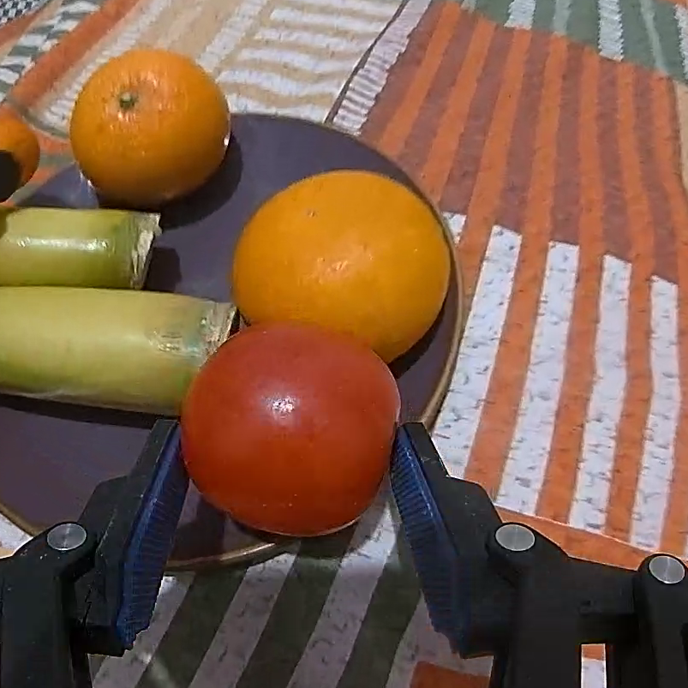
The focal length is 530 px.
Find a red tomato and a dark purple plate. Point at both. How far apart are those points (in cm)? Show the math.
Red tomato: pixel (289, 419), depth: about 10.0 cm
Dark purple plate: pixel (36, 457), depth: about 15.4 cm
Offset in the image plane: about 8.6 cm
Depth offset = 15.4 - 10.0 = 5.4 cm
Straight-line distance = sqrt(offset in the image plane^2 + depth offset^2) = sqrt(8.6^2 + 5.4^2) = 10.2 cm
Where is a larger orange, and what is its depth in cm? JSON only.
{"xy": [151, 117], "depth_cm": 18.4}
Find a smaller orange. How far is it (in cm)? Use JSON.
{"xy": [8, 133], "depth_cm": 16.8}
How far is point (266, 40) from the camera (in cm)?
29.0
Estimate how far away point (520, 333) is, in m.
0.168
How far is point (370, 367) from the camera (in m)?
0.113
